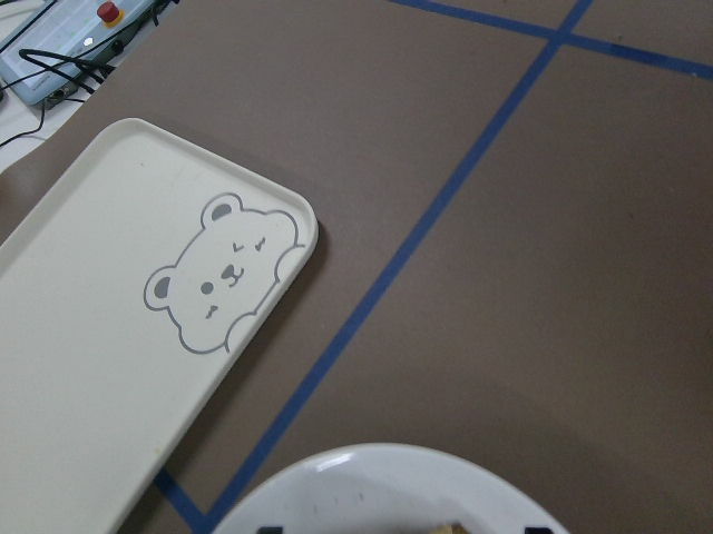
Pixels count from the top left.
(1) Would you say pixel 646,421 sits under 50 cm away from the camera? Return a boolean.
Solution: True
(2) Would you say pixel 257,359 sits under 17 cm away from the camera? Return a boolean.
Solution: False
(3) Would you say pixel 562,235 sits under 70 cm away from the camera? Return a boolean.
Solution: True
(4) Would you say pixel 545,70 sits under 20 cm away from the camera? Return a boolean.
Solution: False
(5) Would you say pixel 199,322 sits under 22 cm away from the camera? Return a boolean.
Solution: False
